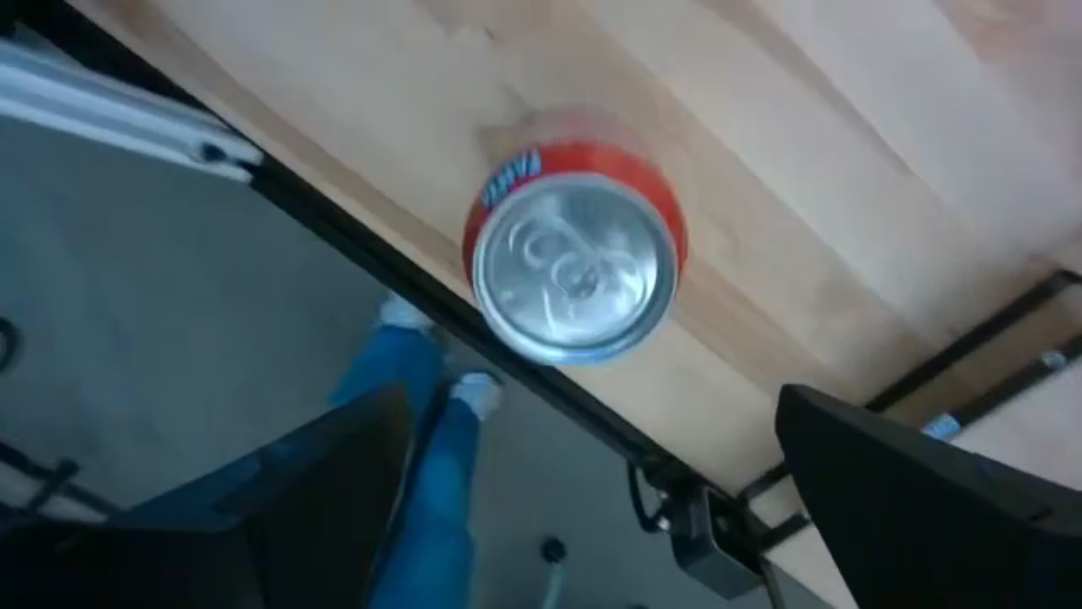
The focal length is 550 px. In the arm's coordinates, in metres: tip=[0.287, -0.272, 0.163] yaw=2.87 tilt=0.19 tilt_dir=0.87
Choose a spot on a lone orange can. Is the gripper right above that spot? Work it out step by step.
Lone orange can: at (575, 256)
Spot straight below the gripper: (597, 291)
Gap right in the image ≈ -0.007 m
Gap up in the image ≈ 0.010 m
Image right, in the arm's axes = (cos(yaw), sin(yaw)) = (cos(2.87), sin(2.87)) = (-0.963, 0.268)
Image up, in the arm's axes = (-sin(yaw), cos(yaw)) = (-0.268, -0.963)
Move = gap right · image right + gap up · image up = -0.007 · (-0.963, 0.268) + 0.010 · (-0.268, -0.963) = (0.004, -0.012) m
Target = tip + move = (0.287, -0.272) + (0.004, -0.012) = (0.291, -0.284) m
Length of the move = √(0.004² + (-0.012)²) = 0.013 m
Lined up (within 0.02 m)? 0.013 < 0.02, so yes
